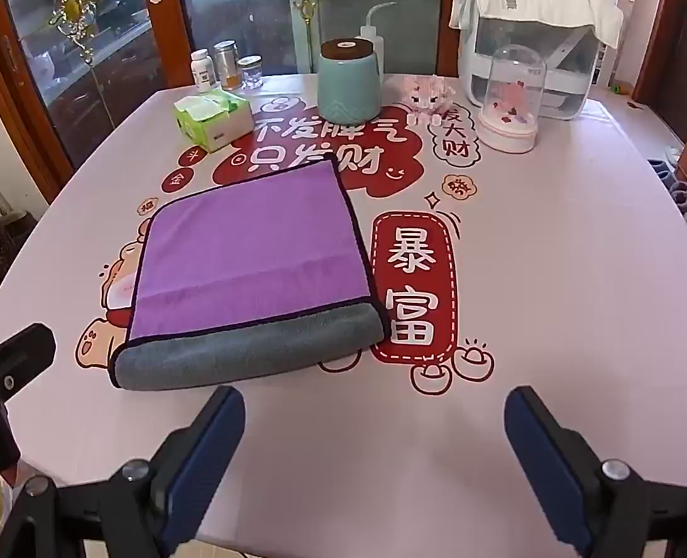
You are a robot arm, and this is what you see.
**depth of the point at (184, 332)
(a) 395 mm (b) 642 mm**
a

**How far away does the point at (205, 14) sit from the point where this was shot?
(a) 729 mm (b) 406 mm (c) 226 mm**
a

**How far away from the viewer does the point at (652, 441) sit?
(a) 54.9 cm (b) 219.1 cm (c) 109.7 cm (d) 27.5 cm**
d

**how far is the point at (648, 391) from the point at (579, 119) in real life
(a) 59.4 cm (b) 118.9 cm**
a

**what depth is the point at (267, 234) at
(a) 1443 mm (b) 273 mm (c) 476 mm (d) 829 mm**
c

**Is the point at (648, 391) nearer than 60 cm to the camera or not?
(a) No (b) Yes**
b

